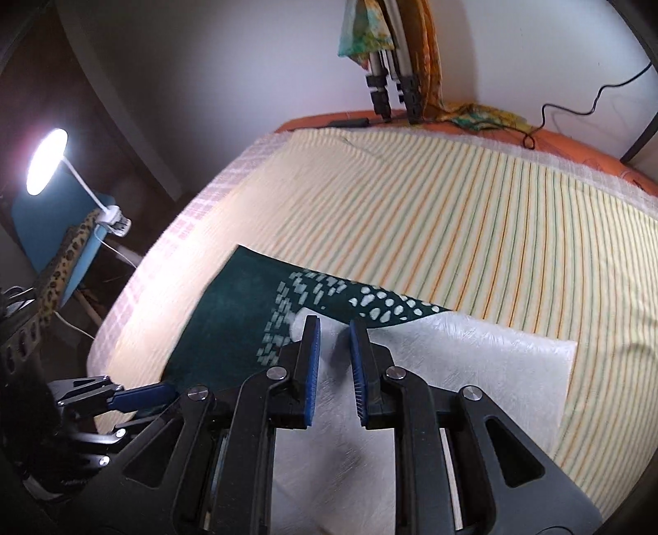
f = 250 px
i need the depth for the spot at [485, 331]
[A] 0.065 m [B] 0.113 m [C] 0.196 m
[B]
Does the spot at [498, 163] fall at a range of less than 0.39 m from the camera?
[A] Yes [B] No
[A]
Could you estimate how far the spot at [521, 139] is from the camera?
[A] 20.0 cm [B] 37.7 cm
[A]
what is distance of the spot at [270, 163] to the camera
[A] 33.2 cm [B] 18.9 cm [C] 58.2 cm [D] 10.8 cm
[A]
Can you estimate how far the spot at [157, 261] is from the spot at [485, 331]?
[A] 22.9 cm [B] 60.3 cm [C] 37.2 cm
[C]
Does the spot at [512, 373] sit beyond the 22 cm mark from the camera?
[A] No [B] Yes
[A]
